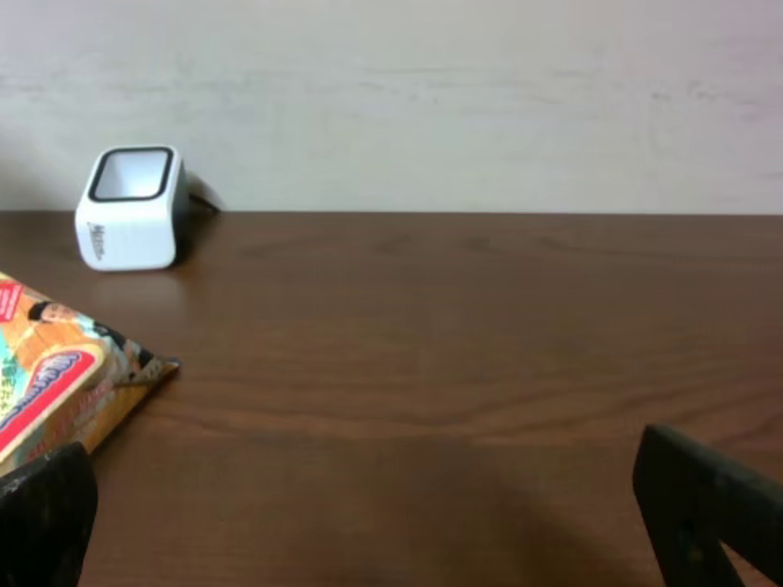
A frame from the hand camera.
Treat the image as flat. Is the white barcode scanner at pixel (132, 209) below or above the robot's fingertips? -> Above
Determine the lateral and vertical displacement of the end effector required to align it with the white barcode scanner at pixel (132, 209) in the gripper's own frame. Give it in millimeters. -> 198 millimeters to the left and 56 millimeters down
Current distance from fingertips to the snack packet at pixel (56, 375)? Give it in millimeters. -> Around 253 millimeters
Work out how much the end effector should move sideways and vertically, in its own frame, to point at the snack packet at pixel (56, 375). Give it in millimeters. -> 164 millimeters to the left and 91 millimeters down
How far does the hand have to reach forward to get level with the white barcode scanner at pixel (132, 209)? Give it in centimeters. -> Around 38 centimeters
